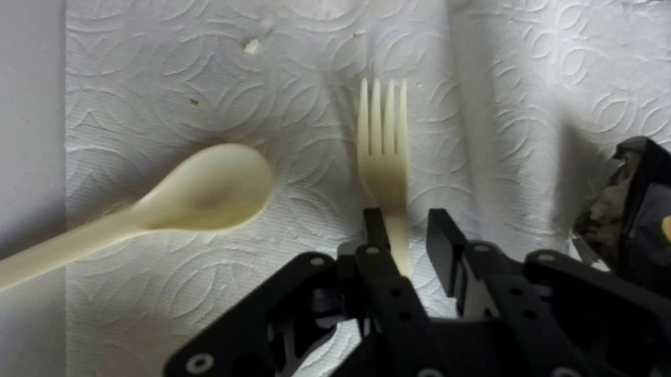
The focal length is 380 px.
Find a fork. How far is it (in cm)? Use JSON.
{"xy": [384, 167], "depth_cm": 17.6}
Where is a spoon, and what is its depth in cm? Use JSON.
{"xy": [209, 189], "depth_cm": 15.9}
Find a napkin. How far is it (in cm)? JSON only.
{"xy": [314, 99], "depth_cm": 17.9}
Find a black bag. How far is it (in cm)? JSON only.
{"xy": [647, 236], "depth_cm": 15.6}
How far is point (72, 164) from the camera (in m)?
0.158
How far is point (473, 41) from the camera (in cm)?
19.0
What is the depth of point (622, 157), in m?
0.186
